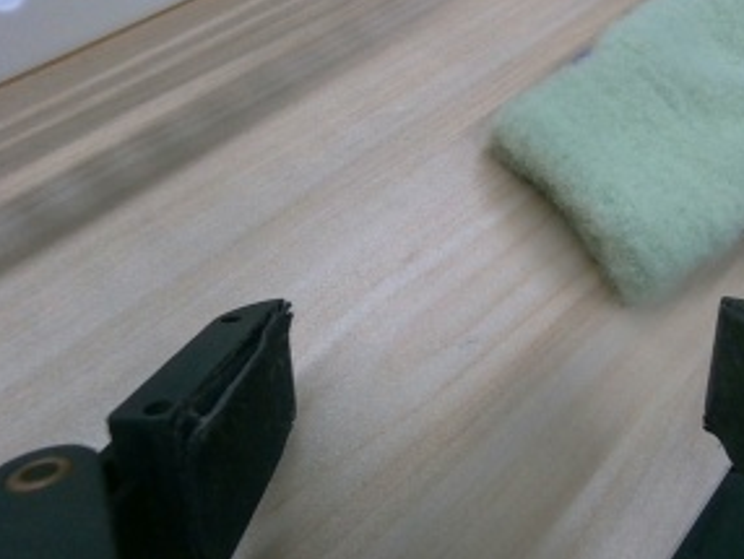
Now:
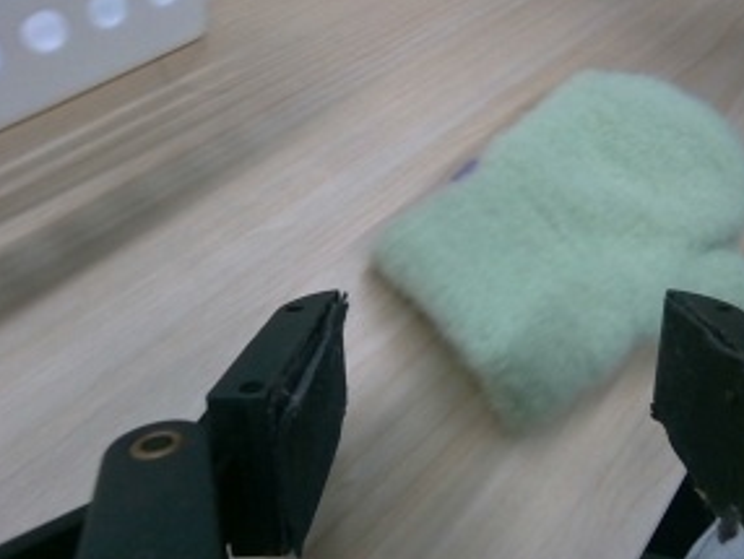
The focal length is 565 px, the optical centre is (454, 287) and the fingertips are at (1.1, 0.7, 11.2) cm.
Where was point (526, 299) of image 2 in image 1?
[647, 171]
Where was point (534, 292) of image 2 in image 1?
[655, 165]
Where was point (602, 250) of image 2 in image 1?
[721, 130]
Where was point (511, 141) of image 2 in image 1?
[627, 27]
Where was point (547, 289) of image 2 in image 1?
[667, 163]
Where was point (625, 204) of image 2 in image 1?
out of view
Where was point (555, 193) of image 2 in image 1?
[673, 75]
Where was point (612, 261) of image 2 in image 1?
[732, 140]
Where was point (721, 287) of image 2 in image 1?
out of view
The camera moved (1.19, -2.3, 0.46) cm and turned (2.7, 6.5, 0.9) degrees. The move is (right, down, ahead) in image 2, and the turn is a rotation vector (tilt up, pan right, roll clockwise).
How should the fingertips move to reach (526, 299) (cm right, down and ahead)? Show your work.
Match in image 1: (647, 171)
Lens distortion: small
Without the rotation = (647, 171) rotated by (-2.7, -6.5, -0.9) degrees = (575, 199)
Shift in y = 199 - 299 = -100 px
Pixels from centre = 199 - 287 = -88 px
Depth = (focal length × move down - pixels from centre × move ahead) / shift = (565 × (-2.3) - (-88) × 0.46) / (-100) = (-1299.5 - (-40.48)) / (-100) = -1259.02 / (-100) = 12.6 cm
Right of the camera = (x - centre x) × depth / focal length = (526 - 454) × 12.6 / 565 = 1.6 cm
Down from the camera = (y - centre y) × depth / focal length = (299 - 287) × 12.6 / 565 = 0.3 cm
From the fingertips = (right, down, depth) - fingertips = (1.6, 0.3, 12.6) - (1.1, 0.7, 11.2) = (0.5, -0.4, 1.4) cm
Between the fingers? maybe
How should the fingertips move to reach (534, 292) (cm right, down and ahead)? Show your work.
Match in image 1: (655, 165)
Lens distortion: small
Without the rotation = (655, 165) rotated by (-2.7, -6.5, -0.9) degrees = (582, 194)
Shift in y = 194 - 292 = -98 px
Pixels from centre = 194 - 287 = -93 px
Depth = (focal length × move down - pixels from centre × move ahead) / shift = (565 × (-2.3) - (-93) × 0.46) / (-98) = (-1299.5 - (-42.78)) / (-98) = -1256.72 / (-98) = 12.8 cm
Right of the camera = (x - centre x) × depth / focal length = (534 - 454) × 12.8 / 565 = 1.8 cm
Down from the camera = (y - centre y) × depth / focal length = (292 - 287) × 12.8 / 565 = 0.1 cm
From the fingertips = (right, down, depth) - fingertips = (1.8, 0.1, 12.8) - (1.1, 0.7, 11.2) = (0.7, -0.6, 1.6) cm
Between the fingers? no
